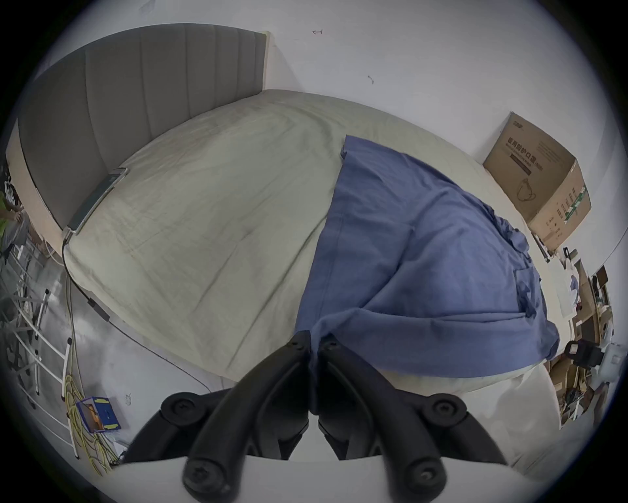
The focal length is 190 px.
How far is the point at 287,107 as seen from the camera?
1.646 feet

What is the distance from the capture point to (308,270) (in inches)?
6.77

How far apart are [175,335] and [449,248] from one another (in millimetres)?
328

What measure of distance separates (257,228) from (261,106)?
21.99 inches

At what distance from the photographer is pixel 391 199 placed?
251 millimetres

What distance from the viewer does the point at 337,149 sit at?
33.4 cm

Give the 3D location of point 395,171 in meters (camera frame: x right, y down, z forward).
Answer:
(0.155, -0.154, 0.312)

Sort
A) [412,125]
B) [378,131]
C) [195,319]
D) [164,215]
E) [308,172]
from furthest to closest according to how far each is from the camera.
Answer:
[412,125], [378,131], [308,172], [164,215], [195,319]

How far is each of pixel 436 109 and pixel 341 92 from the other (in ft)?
1.850

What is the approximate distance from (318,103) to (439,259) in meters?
0.760

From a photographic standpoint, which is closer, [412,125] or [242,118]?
[242,118]

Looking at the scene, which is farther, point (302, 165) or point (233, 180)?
point (302, 165)

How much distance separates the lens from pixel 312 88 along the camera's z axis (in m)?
0.785

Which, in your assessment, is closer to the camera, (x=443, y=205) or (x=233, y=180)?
(x=233, y=180)

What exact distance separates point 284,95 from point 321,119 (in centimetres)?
45.3

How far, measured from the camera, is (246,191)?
22.3cm

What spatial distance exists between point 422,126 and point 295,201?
112.0cm

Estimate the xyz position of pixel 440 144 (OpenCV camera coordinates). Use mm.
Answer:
(599, -512, 654)

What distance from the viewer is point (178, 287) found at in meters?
0.139

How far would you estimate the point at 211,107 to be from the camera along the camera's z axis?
47.0cm

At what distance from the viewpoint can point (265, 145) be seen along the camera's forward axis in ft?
0.993

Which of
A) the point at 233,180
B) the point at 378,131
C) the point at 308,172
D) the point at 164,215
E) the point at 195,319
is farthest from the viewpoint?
the point at 378,131

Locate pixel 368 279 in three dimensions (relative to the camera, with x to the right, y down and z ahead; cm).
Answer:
(5.1, 2.6, 17.1)
